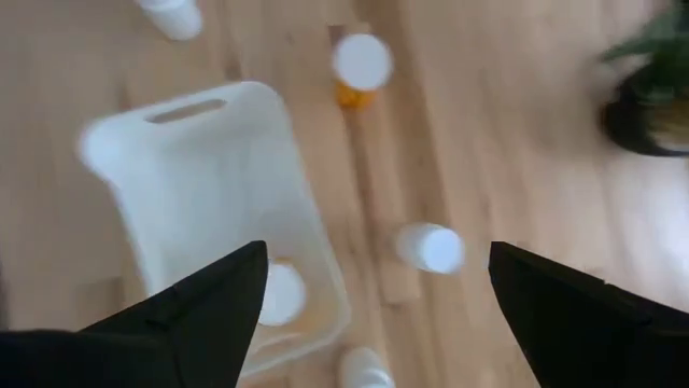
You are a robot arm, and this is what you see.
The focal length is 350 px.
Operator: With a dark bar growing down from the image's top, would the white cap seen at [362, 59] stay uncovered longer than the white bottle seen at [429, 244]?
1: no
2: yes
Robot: 1
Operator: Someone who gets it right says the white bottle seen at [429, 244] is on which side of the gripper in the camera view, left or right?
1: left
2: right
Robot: 2
